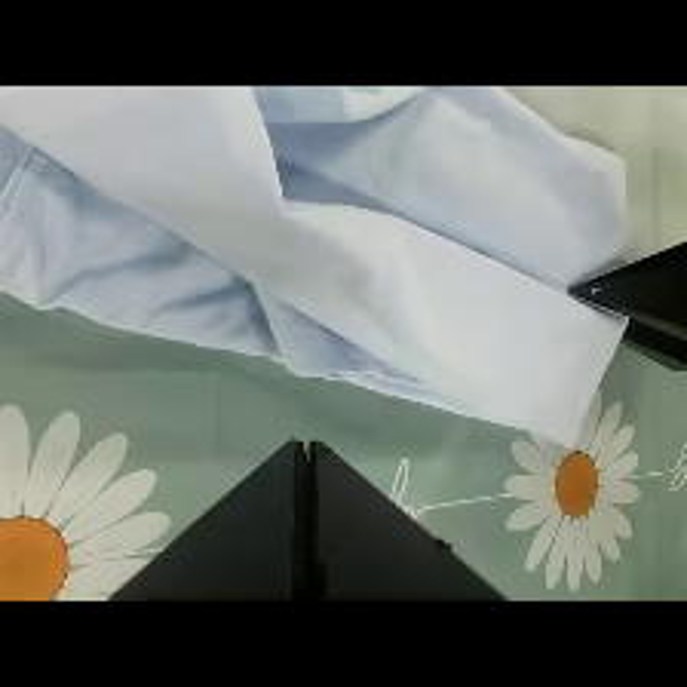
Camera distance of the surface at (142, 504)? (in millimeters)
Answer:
301
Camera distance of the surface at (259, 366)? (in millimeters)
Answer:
332
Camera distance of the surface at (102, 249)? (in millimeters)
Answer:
295
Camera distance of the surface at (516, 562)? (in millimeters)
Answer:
412
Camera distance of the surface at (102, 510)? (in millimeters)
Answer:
292
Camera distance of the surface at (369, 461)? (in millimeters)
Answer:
361
